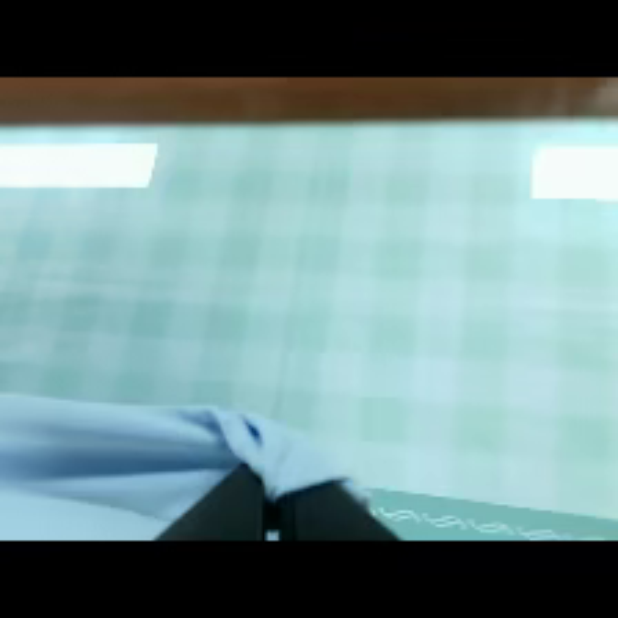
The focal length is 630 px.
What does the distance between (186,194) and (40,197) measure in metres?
0.172

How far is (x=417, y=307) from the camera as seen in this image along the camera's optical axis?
1.899ft

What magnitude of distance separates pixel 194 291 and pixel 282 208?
4.84 inches

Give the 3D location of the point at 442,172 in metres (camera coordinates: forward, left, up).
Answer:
(0.618, -0.170, 0.167)

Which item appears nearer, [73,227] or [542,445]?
[542,445]

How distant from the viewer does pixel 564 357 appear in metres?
0.536

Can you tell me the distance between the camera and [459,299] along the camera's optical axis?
57.3 centimetres

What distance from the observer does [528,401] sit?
529mm

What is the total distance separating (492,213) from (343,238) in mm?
140

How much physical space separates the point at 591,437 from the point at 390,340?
0.180 m

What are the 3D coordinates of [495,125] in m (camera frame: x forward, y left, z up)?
(0.622, -0.223, 0.214)

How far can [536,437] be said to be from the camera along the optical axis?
1.697ft

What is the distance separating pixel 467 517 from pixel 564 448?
9.6 centimetres

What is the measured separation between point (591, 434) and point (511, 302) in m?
0.129

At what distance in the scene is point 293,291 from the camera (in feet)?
2.000

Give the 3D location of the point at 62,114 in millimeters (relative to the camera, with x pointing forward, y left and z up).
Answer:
(736, 239, 266)

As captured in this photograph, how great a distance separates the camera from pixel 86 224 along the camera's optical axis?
2.229ft

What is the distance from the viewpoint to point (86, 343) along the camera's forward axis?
632mm

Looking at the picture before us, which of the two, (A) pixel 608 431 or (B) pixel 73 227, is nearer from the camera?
(A) pixel 608 431

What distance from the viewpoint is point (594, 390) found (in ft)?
1.712
